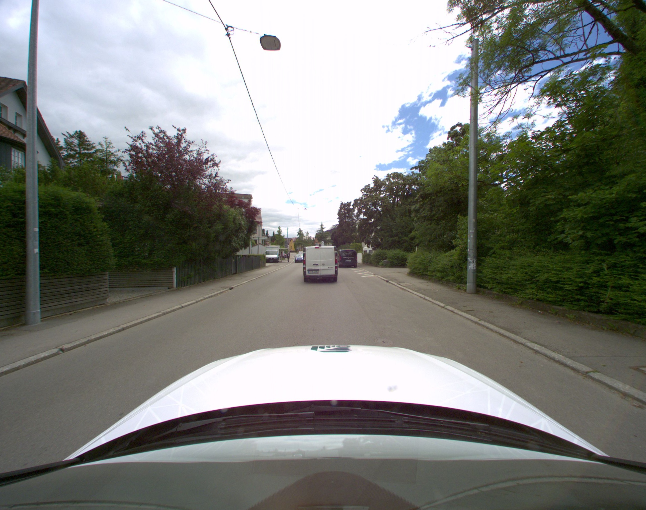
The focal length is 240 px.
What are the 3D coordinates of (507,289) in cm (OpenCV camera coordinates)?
(554, 108, 743)

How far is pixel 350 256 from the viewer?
24.4 m

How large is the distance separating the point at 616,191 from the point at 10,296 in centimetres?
1253

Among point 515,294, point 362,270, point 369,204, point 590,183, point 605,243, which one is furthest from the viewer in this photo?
point 369,204

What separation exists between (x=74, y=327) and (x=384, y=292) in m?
8.82

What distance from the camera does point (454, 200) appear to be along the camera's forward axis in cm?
1462

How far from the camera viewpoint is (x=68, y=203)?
610 centimetres

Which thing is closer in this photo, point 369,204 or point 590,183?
point 590,183

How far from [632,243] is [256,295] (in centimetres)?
966

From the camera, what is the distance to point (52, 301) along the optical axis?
576cm

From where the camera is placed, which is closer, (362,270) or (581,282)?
(581,282)

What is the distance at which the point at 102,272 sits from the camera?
710cm

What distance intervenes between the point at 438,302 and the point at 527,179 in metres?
4.26

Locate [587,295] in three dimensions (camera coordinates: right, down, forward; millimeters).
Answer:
(5709, 920, 5316)

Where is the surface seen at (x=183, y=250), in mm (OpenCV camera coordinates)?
(-6404, -151, 10758)

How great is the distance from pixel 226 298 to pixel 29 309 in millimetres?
4504

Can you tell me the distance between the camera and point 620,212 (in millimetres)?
4798

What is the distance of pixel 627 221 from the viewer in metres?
4.42

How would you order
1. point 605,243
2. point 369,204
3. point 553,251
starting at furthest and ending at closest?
point 369,204 → point 553,251 → point 605,243

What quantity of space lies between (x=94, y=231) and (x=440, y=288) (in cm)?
1183

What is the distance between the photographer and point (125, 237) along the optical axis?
973cm

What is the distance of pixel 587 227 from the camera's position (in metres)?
5.11

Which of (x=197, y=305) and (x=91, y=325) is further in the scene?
(x=197, y=305)
